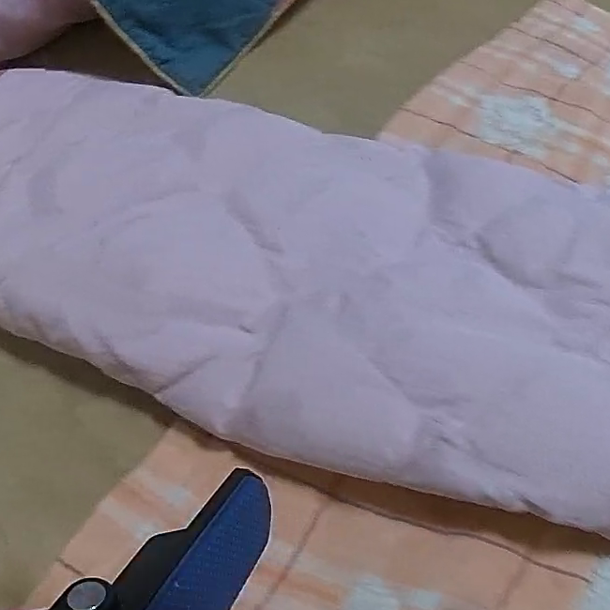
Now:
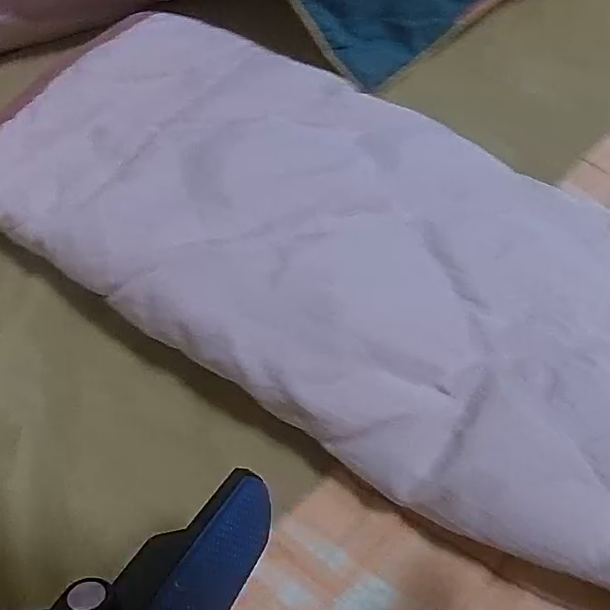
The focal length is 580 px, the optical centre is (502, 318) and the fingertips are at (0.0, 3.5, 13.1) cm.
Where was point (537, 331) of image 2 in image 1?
[334, 265]
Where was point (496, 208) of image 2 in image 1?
[299, 167]
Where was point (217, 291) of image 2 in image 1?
[53, 282]
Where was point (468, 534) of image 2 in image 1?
[284, 455]
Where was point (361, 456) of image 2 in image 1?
[182, 399]
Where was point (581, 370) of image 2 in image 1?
[374, 290]
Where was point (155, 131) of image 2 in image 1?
[9, 169]
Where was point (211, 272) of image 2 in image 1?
[46, 268]
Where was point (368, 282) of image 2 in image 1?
[175, 250]
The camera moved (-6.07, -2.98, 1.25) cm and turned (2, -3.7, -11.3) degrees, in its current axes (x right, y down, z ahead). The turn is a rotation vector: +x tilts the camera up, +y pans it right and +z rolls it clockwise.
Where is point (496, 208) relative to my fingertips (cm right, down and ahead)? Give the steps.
Same point in image 1: (299, 167)
Lens distortion: too large to triangulate
Estimated depth: about 24.3 cm
Right of the camera = (x - centre x) * depth / focal length = (496 - 502) * 24.3 / 580 = -0.3 cm
Down from the camera = (y - centre y) * depth / focal length = (208 - 318) * 24.3 / 580 = -4.6 cm
Offset = (right, down, depth) - fingertips = (-0.3, -4.6, 24.3) - (0.0, 3.5, 13.1) = (-0.3, -8.1, 11.2) cm
Between the fingers? no
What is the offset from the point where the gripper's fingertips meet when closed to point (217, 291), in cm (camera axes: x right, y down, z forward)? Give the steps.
Same point in image 1: (53, 282)
Lens distortion: too large to triangulate
Estimated depth: about 16.7 cm
Right of the camera: about -9.0 cm
Down from the camera: about -0.9 cm
Offset = (right, down, depth) - fingertips = (-9.0, -0.9, 16.7) - (0.0, 3.5, 13.1) = (-9.0, -4.4, 3.6) cm
Between the fingers? no
